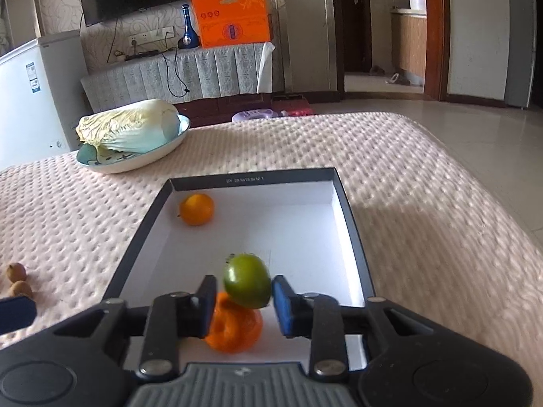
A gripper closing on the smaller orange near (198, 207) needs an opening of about 3.4 cm.
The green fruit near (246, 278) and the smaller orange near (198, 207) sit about 15.4 cm from each other.
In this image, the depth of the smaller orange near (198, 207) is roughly 27.9 cm.
